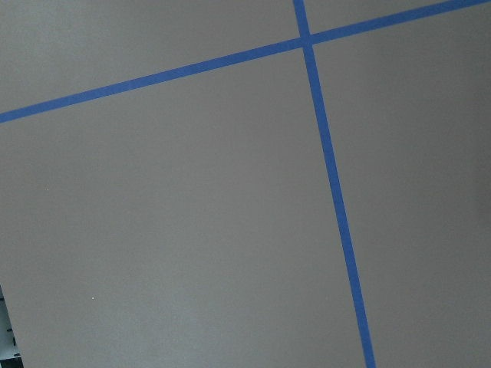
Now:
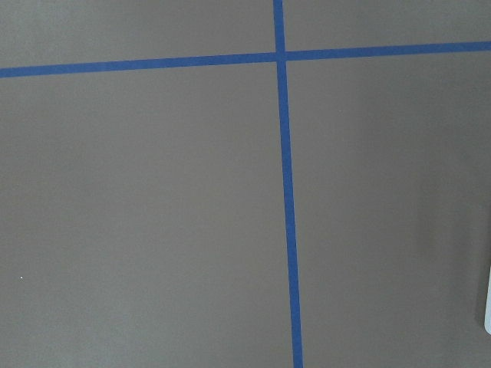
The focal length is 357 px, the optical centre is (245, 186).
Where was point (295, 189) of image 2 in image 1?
[341, 177]
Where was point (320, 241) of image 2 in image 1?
[374, 226]
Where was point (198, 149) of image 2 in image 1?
[236, 152]
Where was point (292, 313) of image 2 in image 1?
[355, 301]
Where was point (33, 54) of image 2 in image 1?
[60, 84]
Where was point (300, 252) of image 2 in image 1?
[355, 240]
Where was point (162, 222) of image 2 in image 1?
[213, 229]
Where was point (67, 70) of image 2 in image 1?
[96, 95]
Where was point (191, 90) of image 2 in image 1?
[219, 94]
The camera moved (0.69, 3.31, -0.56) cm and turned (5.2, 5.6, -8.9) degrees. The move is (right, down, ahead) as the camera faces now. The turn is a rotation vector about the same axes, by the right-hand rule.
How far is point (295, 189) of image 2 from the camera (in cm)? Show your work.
Match in image 1: (341, 177)
Lens distortion: small
Corrected for the turn = (341, 177) rotated by (-5.2, -5.6, 8.9) degrees = (303, 221)
Disparity in y = 221 - 189 = 32 px
Pixels from centre = 221 - 186 = 35 px
Depth = (focal length * move down - pixels from centre * move ahead) / disparity = (357 * 3.31 - 35 * (-0.56)) / 32 = (1181.67 - (-19.6)) / 32 = 1201.27 / 32 = 37.5 cm
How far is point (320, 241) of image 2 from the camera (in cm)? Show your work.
Match in image 1: (374, 226)
Lens distortion: small
Corrected for the turn = (374, 226) rotated by (-5.2, -5.6, 8.9) degrees = (328, 274)
Disparity in y = 274 - 241 = 33 px
Pixels from centre = 274 - 186 = 88 px
Depth = (focal length * move down - pixels from centre * move ahead) / disparity = (357 * 3.31 - 88 * (-0.56)) / 33 = (1181.67 - (-49.28)) / 33 = 1230.95 / 33 = 37.3 cm
